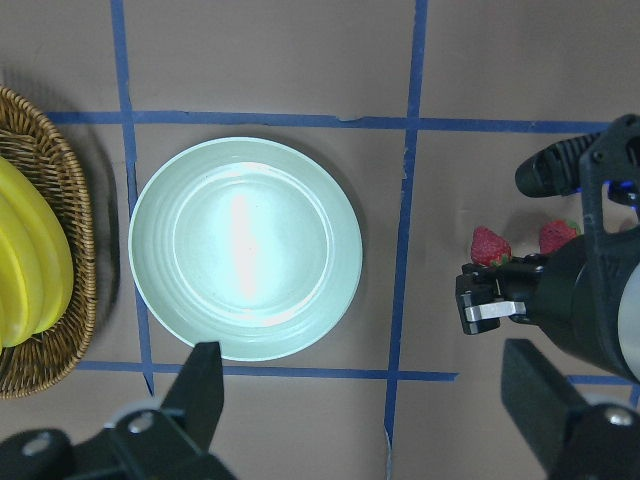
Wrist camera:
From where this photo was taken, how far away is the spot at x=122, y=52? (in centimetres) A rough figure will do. 37 cm
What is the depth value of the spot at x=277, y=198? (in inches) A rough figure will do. 16 in
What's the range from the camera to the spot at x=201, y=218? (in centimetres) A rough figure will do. 40 cm
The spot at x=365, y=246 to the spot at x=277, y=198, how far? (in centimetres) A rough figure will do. 9 cm
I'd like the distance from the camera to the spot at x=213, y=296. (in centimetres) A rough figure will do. 42 cm
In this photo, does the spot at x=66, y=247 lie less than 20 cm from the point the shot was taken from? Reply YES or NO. NO
